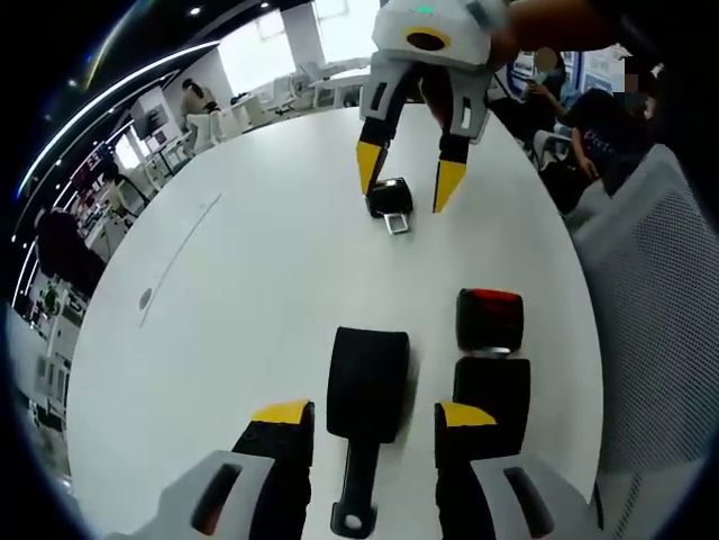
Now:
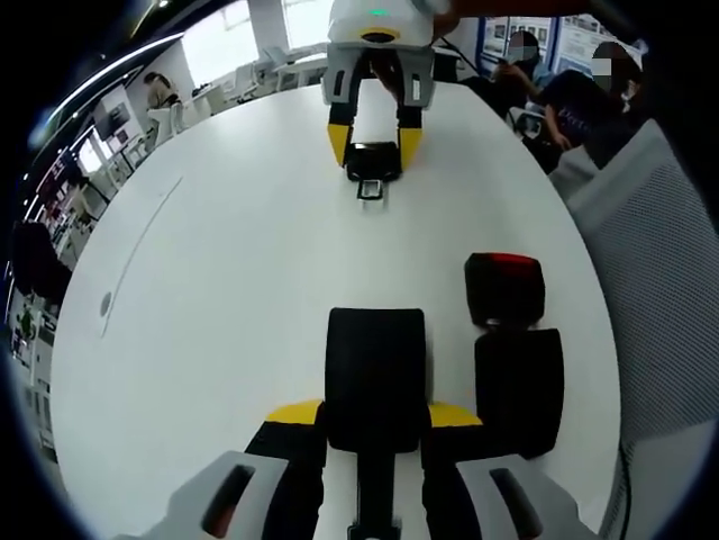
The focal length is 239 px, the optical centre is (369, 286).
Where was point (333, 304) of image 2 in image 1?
[340, 323]
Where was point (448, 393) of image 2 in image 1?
[427, 403]
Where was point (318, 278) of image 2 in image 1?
[334, 297]
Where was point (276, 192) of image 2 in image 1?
[307, 217]
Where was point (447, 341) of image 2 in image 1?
[433, 360]
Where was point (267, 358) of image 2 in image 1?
[287, 357]
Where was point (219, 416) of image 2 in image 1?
[240, 399]
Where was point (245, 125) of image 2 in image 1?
[283, 143]
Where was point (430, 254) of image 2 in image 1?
[431, 284]
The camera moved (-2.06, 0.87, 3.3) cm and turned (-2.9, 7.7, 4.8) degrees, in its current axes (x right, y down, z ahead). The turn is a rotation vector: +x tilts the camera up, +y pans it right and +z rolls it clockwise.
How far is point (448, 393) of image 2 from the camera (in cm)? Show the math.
Match in image 1: (427, 403)
Lens distortion: too large to triangulate
Estimated depth ≈ 12.7 cm
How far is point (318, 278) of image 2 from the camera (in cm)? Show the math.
Match in image 1: (334, 297)
Lens distortion: small
With the camera's turn undone = (334, 297) rotated by (2.9, -7.7, -4.8) degrees = (301, 289)
Parallax in x = 301 - 318 = -17 px
Pixels from centre = 301 - 369 = -68 px
Depth = (focal length × move right - pixels from centre × move ahead) / parallax = (239 × (-2.06) - (-68) × 3.3) / (-17) = (-492.34 - (-224.4)) / (-17) = -267.94 / (-17) = 15.8 cm
